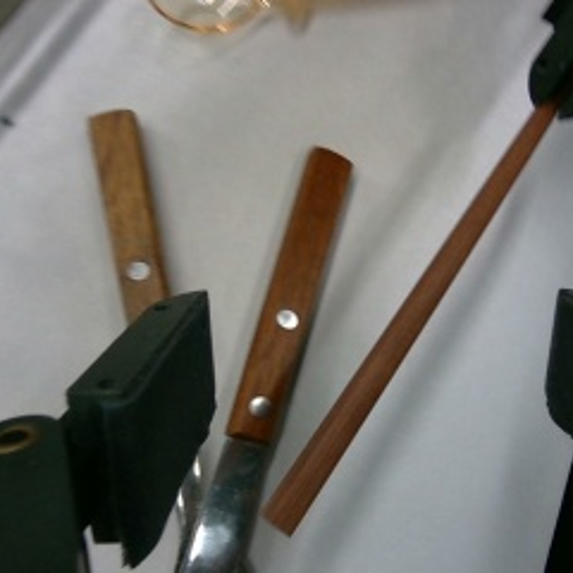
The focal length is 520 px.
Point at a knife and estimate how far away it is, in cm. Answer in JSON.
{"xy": [228, 512], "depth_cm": 14.2}
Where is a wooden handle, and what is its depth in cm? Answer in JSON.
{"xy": [287, 309], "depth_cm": 15.7}
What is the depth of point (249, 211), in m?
0.178
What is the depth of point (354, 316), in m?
0.170
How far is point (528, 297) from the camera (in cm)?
17.9
